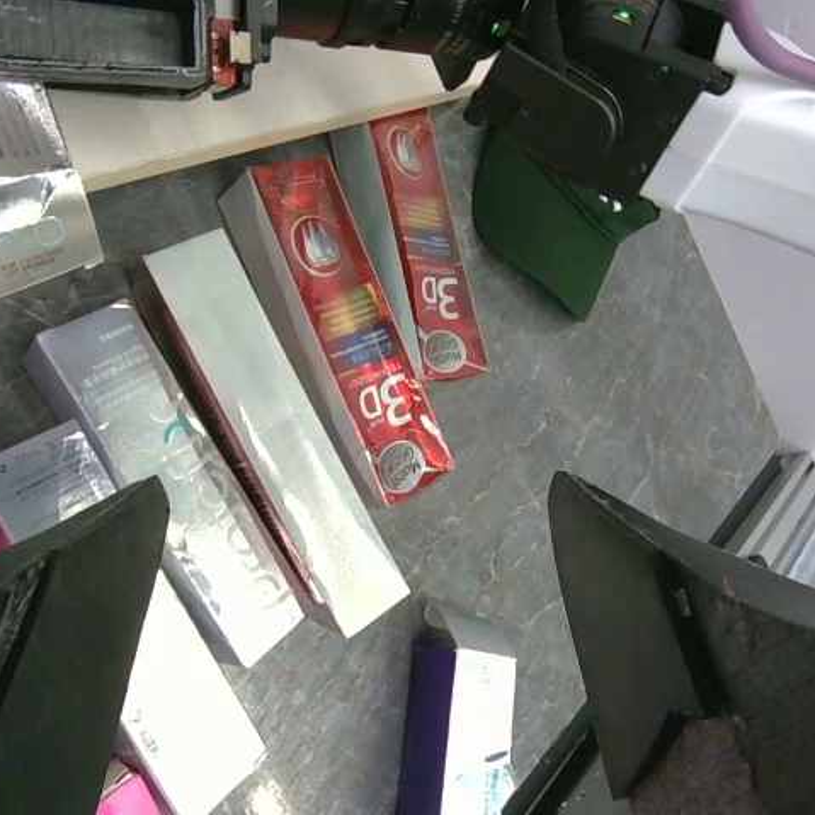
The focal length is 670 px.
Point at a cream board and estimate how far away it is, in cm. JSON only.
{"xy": [313, 91], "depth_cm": 35.4}
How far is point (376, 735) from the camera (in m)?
0.363
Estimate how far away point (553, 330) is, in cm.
53.7
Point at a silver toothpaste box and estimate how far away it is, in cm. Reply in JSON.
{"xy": [99, 368], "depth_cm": 28.3}
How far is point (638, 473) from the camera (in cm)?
56.2
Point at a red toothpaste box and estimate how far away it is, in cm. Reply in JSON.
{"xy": [288, 215], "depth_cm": 35.8}
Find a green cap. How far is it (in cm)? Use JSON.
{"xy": [545, 223], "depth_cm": 50.4}
